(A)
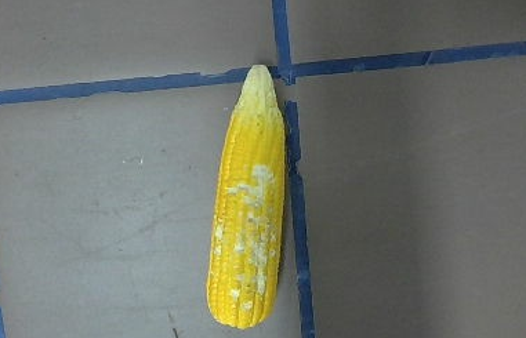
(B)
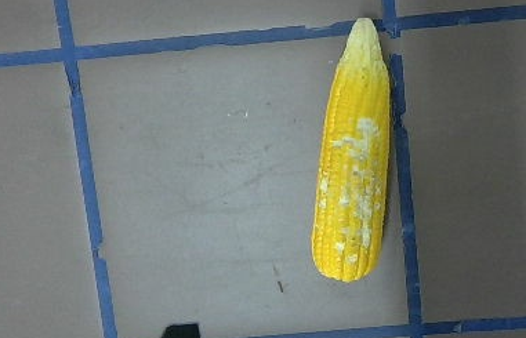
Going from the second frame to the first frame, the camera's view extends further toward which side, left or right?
right
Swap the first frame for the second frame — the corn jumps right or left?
right
